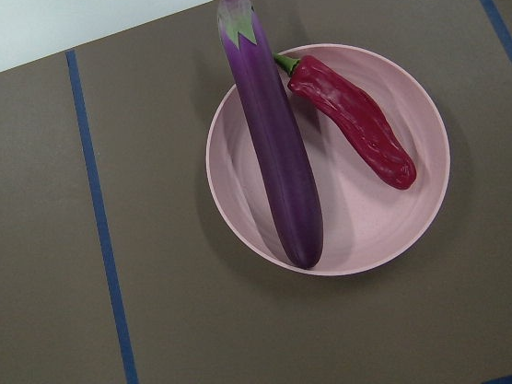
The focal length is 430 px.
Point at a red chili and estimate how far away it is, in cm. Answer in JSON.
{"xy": [360, 119], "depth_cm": 35.0}
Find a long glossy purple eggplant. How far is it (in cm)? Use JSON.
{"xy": [285, 167], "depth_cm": 34.2}
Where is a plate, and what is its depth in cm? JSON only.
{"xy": [373, 220], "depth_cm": 36.2}
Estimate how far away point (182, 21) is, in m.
0.438
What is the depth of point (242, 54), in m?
0.347
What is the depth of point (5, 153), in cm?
43.3
